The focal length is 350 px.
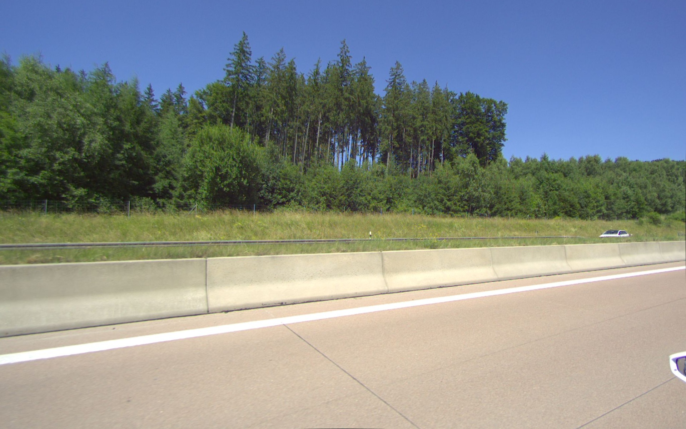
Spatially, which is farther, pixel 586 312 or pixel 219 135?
pixel 219 135

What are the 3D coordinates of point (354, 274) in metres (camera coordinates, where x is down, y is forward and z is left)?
(1.10, 7.05, -0.18)

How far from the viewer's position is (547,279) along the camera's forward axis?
8.78 metres

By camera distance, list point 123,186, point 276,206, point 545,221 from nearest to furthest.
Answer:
point 123,186, point 276,206, point 545,221

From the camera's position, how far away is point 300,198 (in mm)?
40298

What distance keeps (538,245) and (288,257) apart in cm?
789

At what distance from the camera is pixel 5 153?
2468 cm

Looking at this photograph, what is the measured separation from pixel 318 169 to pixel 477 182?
85.2ft

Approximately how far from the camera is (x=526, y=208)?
64134 mm

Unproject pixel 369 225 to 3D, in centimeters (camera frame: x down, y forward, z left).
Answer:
(75, 3492, -233)

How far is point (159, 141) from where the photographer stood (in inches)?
1393

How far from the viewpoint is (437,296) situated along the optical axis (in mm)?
6634

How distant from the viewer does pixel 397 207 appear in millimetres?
51523

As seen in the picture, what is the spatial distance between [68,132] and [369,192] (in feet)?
104

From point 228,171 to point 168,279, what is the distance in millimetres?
31600

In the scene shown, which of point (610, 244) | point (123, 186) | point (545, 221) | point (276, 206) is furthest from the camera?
point (545, 221)

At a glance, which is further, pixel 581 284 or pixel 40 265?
pixel 581 284

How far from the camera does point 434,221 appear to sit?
133 feet

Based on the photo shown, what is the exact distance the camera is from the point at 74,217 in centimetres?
2568

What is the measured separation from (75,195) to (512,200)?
200 feet

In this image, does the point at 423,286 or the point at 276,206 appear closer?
the point at 423,286

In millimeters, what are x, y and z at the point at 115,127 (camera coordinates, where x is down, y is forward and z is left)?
(-7515, 30711, 20126)

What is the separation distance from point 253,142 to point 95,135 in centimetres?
1310
